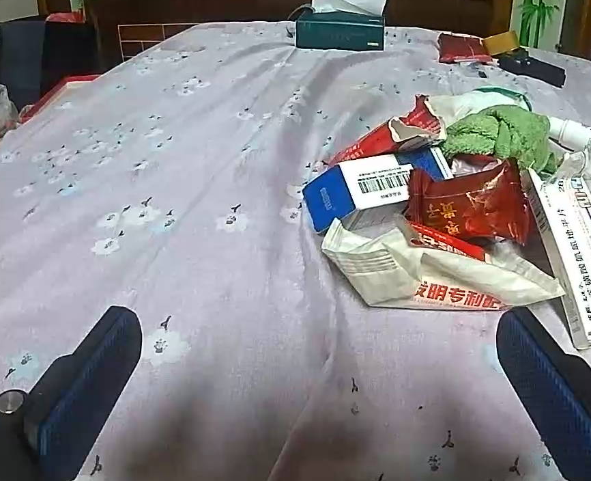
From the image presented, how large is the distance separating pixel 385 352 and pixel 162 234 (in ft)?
0.54

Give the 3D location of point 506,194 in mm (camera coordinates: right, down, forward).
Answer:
(116, -23, 211)

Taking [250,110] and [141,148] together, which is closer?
[141,148]

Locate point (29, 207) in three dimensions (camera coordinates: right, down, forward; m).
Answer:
(-0.228, -0.021, 0.307)

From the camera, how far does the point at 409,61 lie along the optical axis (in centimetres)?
57.9

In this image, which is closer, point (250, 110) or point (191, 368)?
point (191, 368)

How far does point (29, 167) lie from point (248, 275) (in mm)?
285

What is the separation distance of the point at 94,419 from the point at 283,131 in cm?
32.6

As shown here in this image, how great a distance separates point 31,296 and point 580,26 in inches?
48.26

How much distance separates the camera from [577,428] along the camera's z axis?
0.205ft

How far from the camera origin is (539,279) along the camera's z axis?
0.669 feet

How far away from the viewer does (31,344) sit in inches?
7.81

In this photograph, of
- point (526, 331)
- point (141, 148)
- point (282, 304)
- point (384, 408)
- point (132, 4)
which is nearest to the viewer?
point (526, 331)

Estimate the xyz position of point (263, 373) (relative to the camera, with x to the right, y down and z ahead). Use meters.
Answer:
(-0.015, 0.062, 0.190)

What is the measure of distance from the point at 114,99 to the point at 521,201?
0.48 meters

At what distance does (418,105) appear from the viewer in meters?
0.30

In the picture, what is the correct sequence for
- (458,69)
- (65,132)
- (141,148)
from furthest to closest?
1. (458,69)
2. (65,132)
3. (141,148)

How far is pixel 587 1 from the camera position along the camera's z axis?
2.428 feet

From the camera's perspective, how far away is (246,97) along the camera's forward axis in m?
0.46

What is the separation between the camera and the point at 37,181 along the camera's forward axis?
13.38 inches

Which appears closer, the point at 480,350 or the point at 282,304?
the point at 480,350

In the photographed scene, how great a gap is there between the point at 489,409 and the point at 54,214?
0.32 meters

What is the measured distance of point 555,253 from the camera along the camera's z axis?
20.2cm
